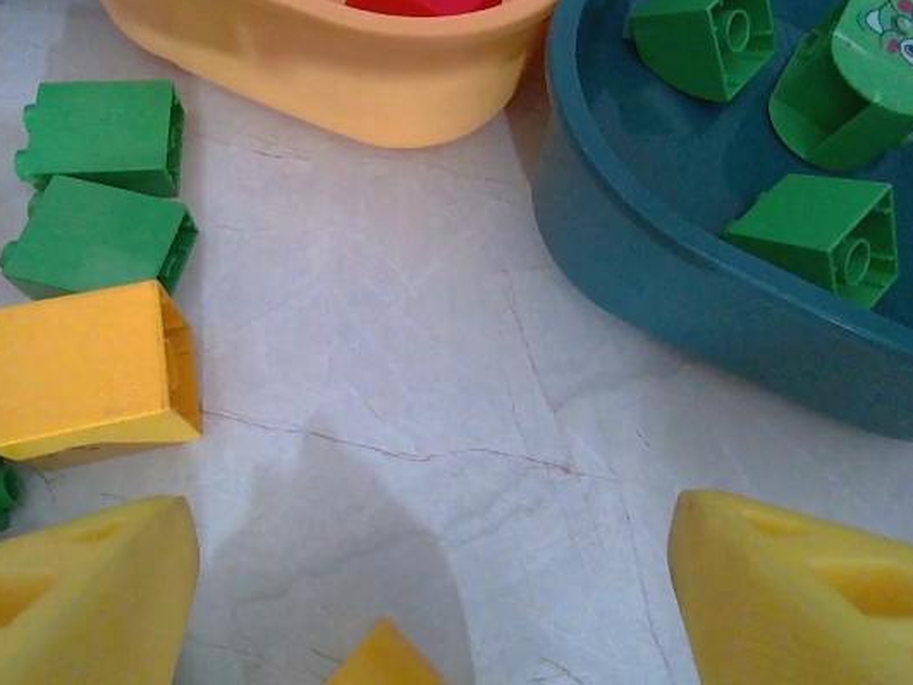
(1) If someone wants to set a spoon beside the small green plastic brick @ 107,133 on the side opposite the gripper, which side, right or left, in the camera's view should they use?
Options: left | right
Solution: left
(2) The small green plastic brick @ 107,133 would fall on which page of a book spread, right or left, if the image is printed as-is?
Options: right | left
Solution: left
